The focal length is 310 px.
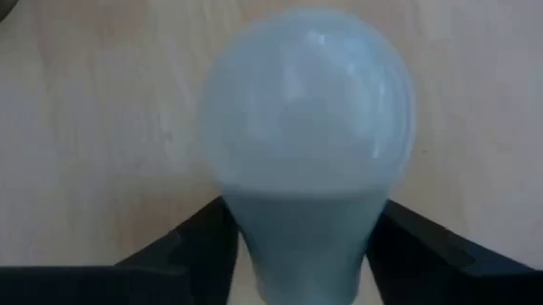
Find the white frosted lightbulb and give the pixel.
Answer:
(306, 118)

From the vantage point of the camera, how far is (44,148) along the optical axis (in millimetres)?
129

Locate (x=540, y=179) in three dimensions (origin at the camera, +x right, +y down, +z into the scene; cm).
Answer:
(13.9, 1.4, 16.1)

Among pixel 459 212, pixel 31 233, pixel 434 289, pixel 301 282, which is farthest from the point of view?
pixel 459 212

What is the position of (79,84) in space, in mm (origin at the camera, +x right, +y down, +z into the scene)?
(-82, -29, 132)

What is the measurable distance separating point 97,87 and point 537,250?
0.225m

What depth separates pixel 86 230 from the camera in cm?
13.1

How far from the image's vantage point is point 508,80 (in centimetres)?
15.9

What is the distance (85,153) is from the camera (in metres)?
0.131

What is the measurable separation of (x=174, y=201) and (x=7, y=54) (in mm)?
94

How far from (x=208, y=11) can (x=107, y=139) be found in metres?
0.072

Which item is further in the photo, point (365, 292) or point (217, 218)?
point (365, 292)

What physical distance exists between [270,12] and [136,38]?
0.202 feet

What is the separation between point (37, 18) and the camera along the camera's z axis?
0.131 m

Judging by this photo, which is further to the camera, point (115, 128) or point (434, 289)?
point (115, 128)

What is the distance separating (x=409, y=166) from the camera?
150mm

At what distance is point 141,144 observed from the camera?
134mm

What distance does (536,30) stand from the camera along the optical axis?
0.162 m
